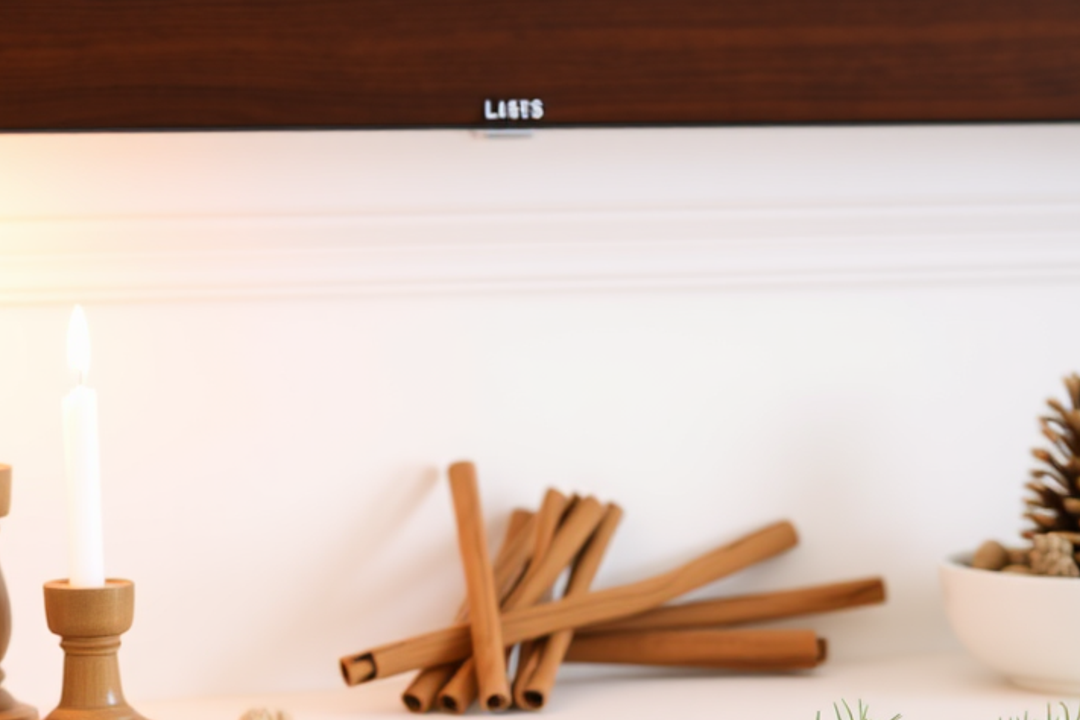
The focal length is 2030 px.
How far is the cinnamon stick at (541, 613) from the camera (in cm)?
108.0
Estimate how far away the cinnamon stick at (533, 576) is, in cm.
109.5
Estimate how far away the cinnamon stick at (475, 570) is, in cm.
106.3
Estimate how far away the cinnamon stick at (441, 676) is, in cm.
109.7
